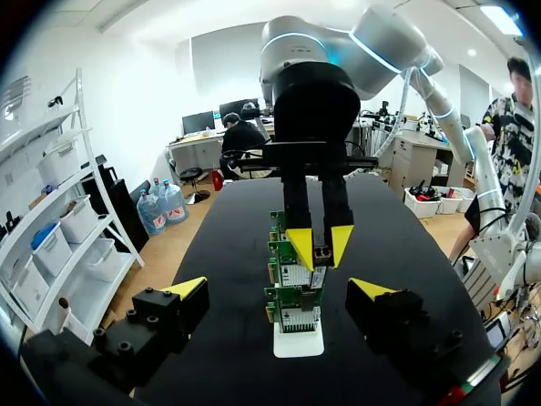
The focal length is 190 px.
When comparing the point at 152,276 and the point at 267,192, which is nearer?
the point at 267,192

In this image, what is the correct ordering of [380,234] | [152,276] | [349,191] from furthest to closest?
[152,276] > [349,191] > [380,234]

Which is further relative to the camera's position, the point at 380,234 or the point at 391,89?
the point at 391,89

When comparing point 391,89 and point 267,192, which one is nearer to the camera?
point 267,192

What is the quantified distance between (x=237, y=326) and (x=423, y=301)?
1.210 ft

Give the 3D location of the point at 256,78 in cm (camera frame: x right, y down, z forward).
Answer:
(-24.0, -199.2, 260.1)

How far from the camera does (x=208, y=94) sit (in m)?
2.76

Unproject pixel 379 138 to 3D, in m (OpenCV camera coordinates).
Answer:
(1.516, -0.920, 2.276)

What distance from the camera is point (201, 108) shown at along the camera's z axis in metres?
2.89

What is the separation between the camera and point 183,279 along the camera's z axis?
0.39 meters

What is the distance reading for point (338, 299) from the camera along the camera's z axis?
0.31 meters

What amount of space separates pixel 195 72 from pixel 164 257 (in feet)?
9.70

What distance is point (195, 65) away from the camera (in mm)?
2496

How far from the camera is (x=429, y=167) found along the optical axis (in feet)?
5.10

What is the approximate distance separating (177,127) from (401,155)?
3.28 m

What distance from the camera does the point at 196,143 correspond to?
239.1 centimetres

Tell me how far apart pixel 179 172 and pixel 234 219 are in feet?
9.84

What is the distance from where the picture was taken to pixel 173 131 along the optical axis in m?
2.69

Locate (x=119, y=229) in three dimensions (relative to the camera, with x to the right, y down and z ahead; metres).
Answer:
(-1.227, 0.201, 1.191)

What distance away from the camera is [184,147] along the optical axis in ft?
10.06

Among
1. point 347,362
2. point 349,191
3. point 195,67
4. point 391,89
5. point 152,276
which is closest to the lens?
point 347,362

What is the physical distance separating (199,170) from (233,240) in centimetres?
202.7

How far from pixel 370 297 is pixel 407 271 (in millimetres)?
371
